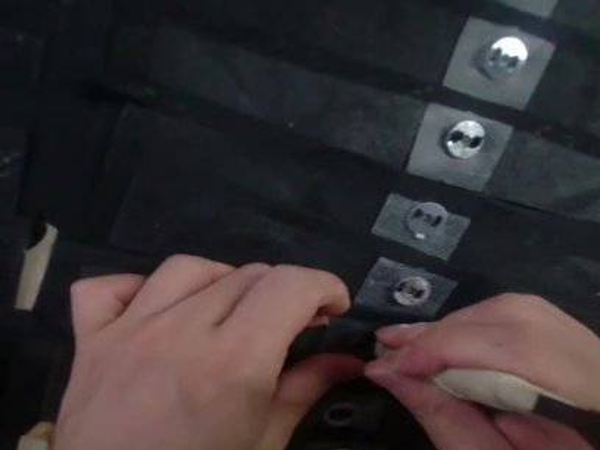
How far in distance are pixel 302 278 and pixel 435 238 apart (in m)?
0.08

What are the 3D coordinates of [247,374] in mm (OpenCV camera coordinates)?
(-15, 56, 125)

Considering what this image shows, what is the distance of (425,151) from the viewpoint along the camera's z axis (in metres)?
0.20

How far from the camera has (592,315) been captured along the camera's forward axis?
0.740 ft

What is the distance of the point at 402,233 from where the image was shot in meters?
0.20

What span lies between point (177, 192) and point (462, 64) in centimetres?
12.7

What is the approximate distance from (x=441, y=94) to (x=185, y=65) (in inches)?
3.78

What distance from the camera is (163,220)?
17.8 cm

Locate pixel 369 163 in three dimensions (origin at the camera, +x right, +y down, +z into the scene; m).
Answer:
(0.027, -0.030, 0.195)

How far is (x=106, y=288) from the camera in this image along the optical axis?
6.25 inches

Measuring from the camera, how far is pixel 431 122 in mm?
199

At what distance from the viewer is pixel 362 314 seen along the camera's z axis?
0.20 m

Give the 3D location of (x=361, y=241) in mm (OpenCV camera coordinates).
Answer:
(25, 10, 198)

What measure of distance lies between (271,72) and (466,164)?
0.293ft

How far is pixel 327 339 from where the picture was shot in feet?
0.63

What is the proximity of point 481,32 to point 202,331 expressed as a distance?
7.11 inches

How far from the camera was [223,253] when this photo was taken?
0.606 ft
